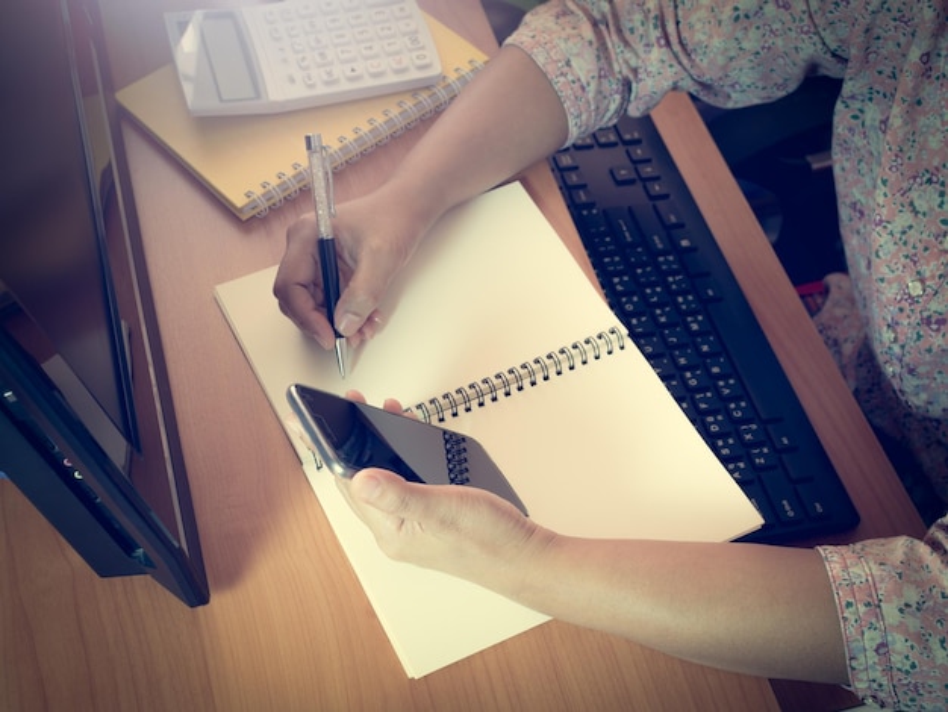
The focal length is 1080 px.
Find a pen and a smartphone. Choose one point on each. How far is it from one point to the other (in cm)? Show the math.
Pen: pixel (324, 231), depth ~ 63.4 cm
Smartphone: pixel (392, 444), depth ~ 56.8 cm
Difference in the image plane ~ 12.8 cm
Depth difference = 63.4 - 56.8 = 6.6 cm
Total distance = sqrt(difference in the image plane**2 + depth difference**2) = sqrt(12.8**2 + 6.6**2) = 14.4 cm
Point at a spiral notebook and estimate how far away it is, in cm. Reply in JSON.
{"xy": [511, 397], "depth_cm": 64.6}
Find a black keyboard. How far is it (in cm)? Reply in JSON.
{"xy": [698, 327], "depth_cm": 71.0}
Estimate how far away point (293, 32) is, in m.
0.753
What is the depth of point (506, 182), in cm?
75.7
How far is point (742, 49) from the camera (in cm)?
74.6
